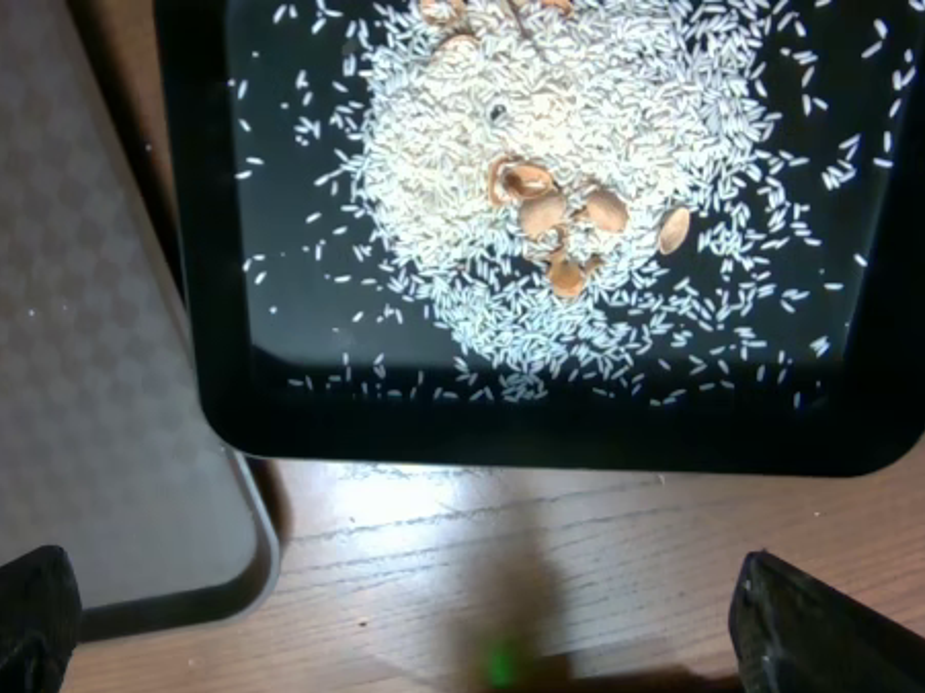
What is the two-direction offset between the gripper axis and the black tray near [909, 218], in cm?
About 18.8 cm right and 2.0 cm up.
What depth would a depth sensor at the camera report for the black tray near [909, 218], in cm?
Depth: 24.2 cm.
